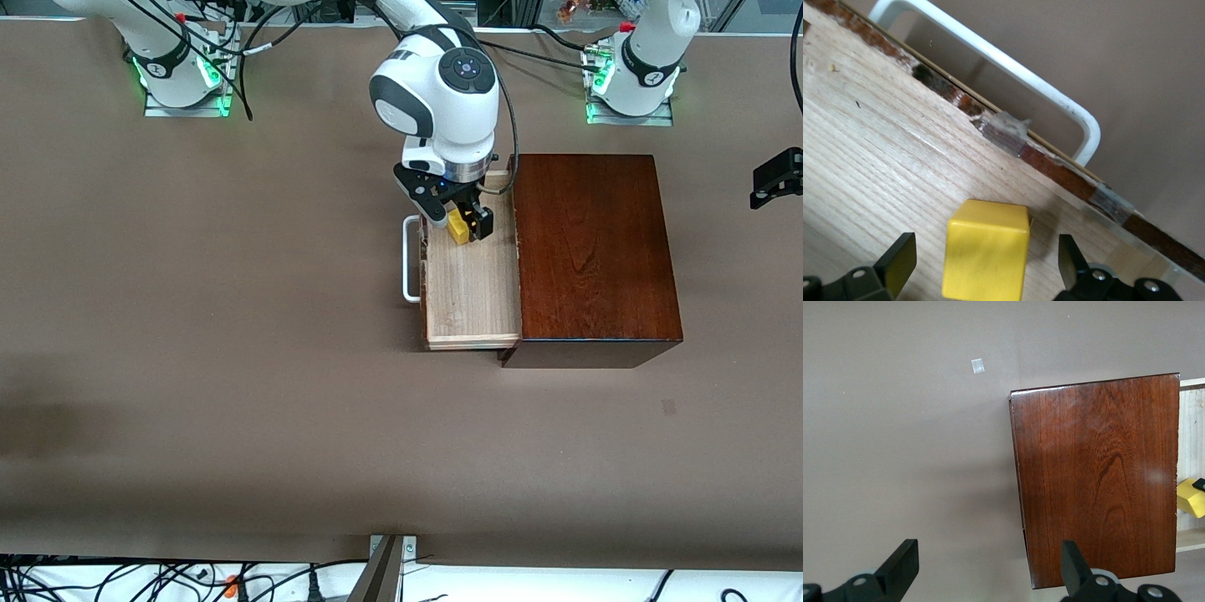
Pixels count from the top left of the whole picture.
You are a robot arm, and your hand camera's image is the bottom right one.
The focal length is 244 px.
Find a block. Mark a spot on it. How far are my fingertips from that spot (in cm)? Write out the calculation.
Where the fingertips would meet: pixel (990, 546), depth ≈ 16.4 cm
Block: pixel (1190, 497), depth ≈ 45.3 cm
Ahead = object depth - fingertip depth = 45.3 - 16.4 = 28.9 cm
Right of the fingertips ≈ 35.8 cm
Down from the fingertips ≈ 1.9 cm
Distance = √(ahead² + right² + down²) = √(28.9² + 35.8² + 1.9²) = 46.0 cm
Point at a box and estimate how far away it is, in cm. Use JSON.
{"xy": [1098, 477], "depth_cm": 38.9}
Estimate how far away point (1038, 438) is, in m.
0.374
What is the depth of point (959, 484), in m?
0.605
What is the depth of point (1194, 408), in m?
0.468
